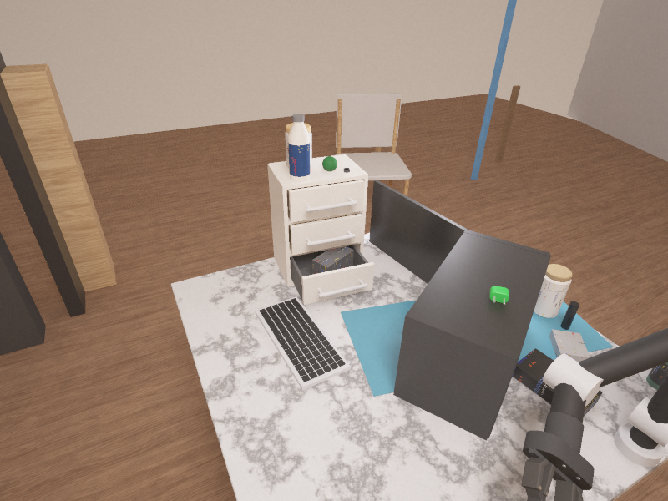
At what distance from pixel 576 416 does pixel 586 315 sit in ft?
5.965

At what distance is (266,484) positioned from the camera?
0.776 m

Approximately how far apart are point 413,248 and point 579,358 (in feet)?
1.730

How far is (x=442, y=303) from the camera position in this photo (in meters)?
0.851

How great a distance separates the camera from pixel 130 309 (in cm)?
215.4

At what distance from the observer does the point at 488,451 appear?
83.9cm

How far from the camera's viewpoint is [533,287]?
35.49 inches

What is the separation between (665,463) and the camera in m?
1.508

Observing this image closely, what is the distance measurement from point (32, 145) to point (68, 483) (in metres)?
1.383

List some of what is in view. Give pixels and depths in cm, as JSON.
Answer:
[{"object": "box", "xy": [569, 345], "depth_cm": 105.3}, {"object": "plug", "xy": [499, 295], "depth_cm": 84.7}, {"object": "keyboard", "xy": [301, 342], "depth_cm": 106.0}, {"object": "bottle", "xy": [299, 150], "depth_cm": 107.4}]

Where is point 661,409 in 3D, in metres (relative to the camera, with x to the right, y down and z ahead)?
(0.601, 0.292, 0.762)

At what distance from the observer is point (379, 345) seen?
107.6cm

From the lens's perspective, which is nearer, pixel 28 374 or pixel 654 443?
pixel 654 443

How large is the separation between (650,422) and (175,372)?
1.662 m

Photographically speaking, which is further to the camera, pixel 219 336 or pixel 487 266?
pixel 219 336

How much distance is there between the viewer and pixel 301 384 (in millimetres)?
952

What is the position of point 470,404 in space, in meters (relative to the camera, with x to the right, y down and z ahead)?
(0.274, 0.309, 0.834)

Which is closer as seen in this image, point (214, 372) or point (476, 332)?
point (476, 332)
